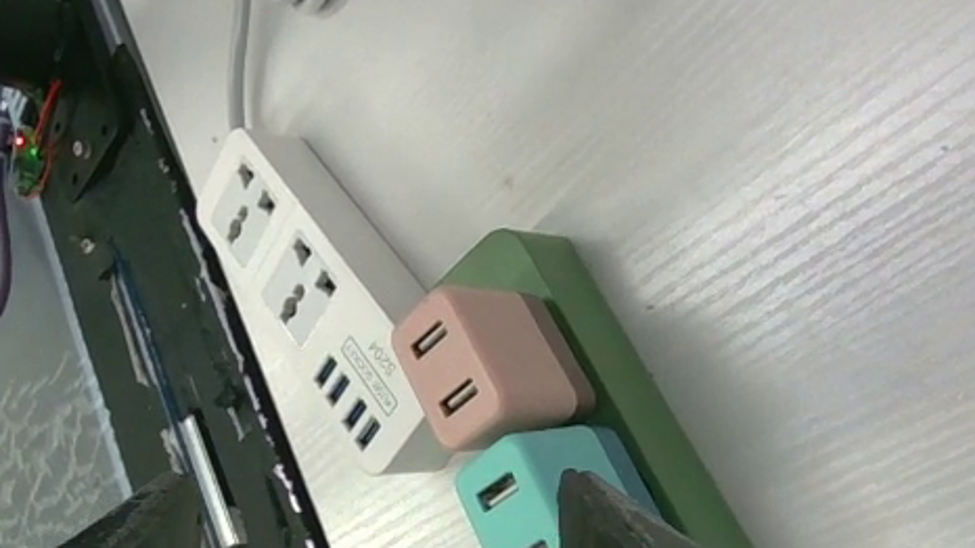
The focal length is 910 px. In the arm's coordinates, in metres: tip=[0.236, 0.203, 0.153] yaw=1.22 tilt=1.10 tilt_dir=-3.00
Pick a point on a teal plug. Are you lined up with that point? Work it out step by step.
Teal plug: pixel (509, 482)
Going straight down, the gripper lands at: (735, 451)
Error right in the picture ≈ -0.027 m
Error up in the picture ≈ -0.006 m
Picture right, in the arm's axes = (cos(yaw), sin(yaw)) = (cos(1.22), sin(1.22)) = (0.344, 0.939)
Picture up, in the arm's axes = (-sin(yaw), cos(yaw)) = (-0.939, 0.344)
Move = error right * picture right + error up * picture up = -0.027 * (0.344, 0.939) + (-0.006) * (-0.939, 0.344) = (-0.004, -0.027) m
Target = tip + move = (0.236, 0.203) + (-0.004, -0.027) = (0.232, 0.176) m
Distance to move = sqrt((-0.004)^2 + (-0.027)^2) = 0.027 m
Lined up (within 0.02 m)? 0.027 >= 0.02, so no
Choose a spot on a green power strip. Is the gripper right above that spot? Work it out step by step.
Green power strip: pixel (528, 262)
Going straight down, the gripper lands at: (735, 451)
Error right in the picture ≈ -0.051 m
Error up in the picture ≈ 0.056 m
Picture right, in the arm's axes = (cos(yaw), sin(yaw)) = (cos(1.22), sin(1.22)) = (0.344, 0.939)
Picture up, in the arm's axes = (-sin(yaw), cos(yaw)) = (-0.939, 0.344)
Move = error right * picture right + error up * picture up = -0.051 * (0.344, 0.939) + 0.056 * (-0.939, 0.344) = (-0.070, -0.029) m
Target = tip + move = (0.236, 0.203) + (-0.070, -0.029) = (0.166, 0.174) m
Distance to move = sqrt((-0.070)^2 + (-0.029)^2) = 0.076 m
Lined up (within 0.02 m)? 0.076 >= 0.02, so no
